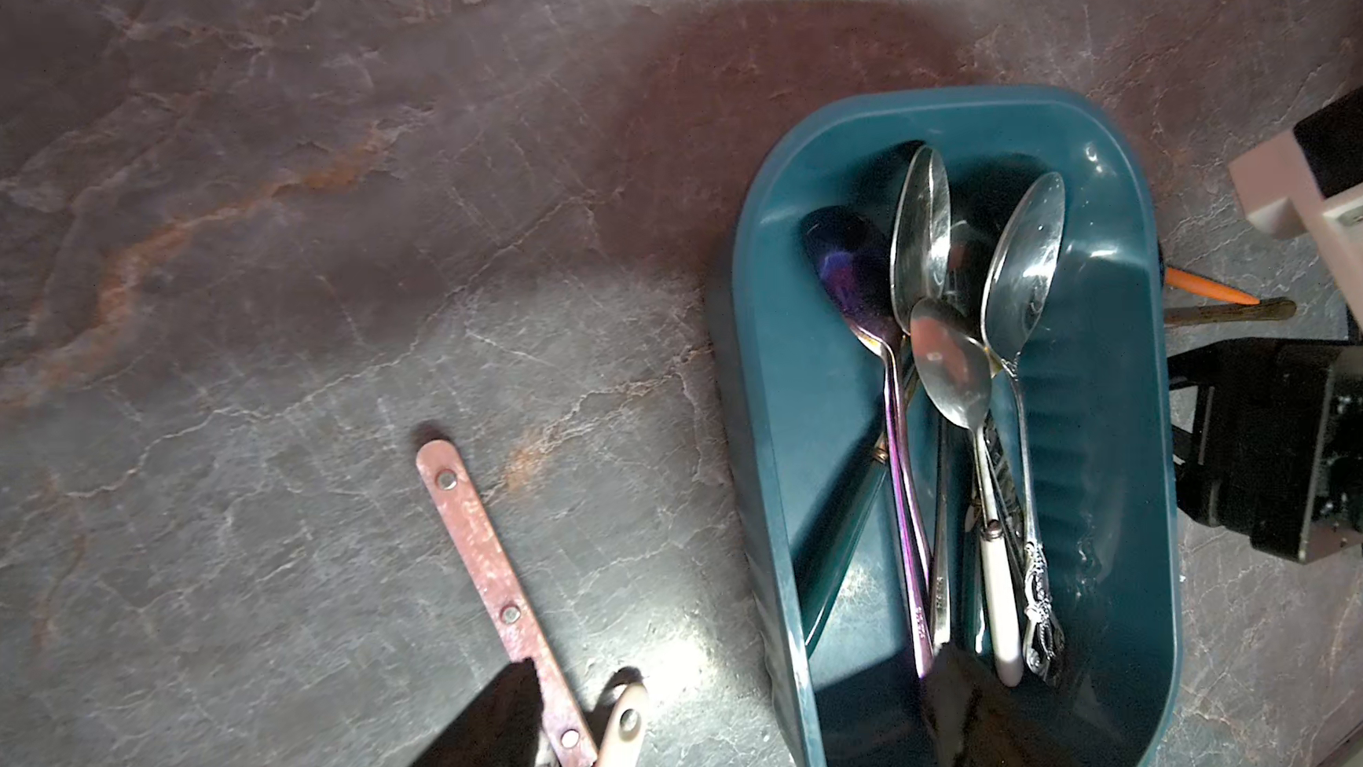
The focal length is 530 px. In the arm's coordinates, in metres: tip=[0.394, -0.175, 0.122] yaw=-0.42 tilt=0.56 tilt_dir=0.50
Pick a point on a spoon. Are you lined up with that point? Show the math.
Spoon: pixel (841, 238)
Spot straight below the gripper: (635, 520)
Offset right in the image: about 0.079 m
Offset up in the image: about 0.100 m
Image right, in the arm's axes = (cos(yaw), sin(yaw)) = (cos(-0.42), sin(-0.42)) = (0.913, -0.408)
Image up, in the arm's axes = (-sin(yaw), cos(yaw)) = (0.408, 0.913)
Move = offset right * image right + offset up * image up = 0.079 * (0.913, -0.408) + 0.100 * (0.408, 0.913) = (0.113, 0.059) m
New position = tip + move = (0.394, -0.175) + (0.113, 0.059) = (0.507, -0.116) m
Length of the move = sqrt(0.113^2 + 0.059^2) = 0.127 m
Lined up (within 0.02 m)? 0.127 >= 0.02, so no
